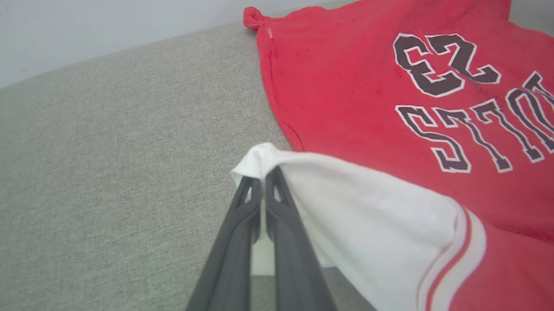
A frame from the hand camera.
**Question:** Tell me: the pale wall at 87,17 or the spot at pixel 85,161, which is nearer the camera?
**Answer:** spot at pixel 85,161

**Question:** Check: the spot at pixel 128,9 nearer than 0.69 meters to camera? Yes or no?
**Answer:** yes

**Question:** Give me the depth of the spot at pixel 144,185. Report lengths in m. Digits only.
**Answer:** 0.175

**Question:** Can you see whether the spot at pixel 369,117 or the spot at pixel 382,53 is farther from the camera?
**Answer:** spot at pixel 382,53

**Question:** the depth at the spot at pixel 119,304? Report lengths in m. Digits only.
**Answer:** 0.133

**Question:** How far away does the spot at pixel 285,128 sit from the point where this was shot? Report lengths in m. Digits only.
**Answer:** 0.194

